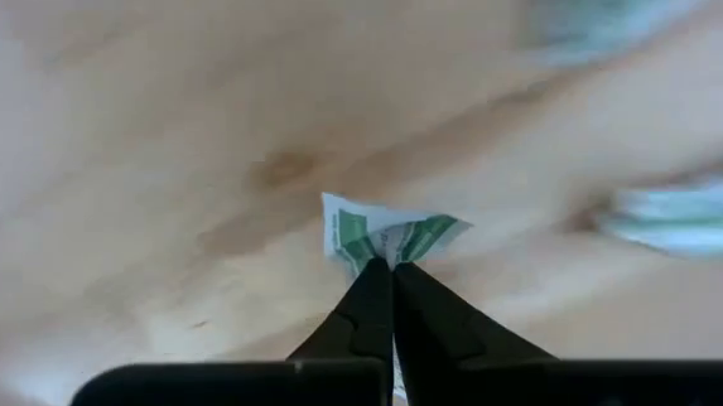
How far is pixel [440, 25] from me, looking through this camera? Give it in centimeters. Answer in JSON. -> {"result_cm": 8.0}
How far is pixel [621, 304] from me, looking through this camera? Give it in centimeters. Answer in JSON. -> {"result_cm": 16.0}
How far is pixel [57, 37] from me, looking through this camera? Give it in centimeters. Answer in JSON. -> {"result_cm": 6.9}
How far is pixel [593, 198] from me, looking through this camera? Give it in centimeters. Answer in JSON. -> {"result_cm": 11.9}
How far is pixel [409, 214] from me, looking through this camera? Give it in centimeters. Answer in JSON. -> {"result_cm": 11.0}
